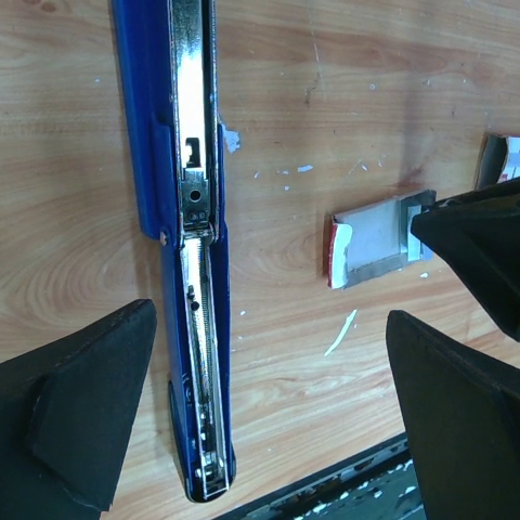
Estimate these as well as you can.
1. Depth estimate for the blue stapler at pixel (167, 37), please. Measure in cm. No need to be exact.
13
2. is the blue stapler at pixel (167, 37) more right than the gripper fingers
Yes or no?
no
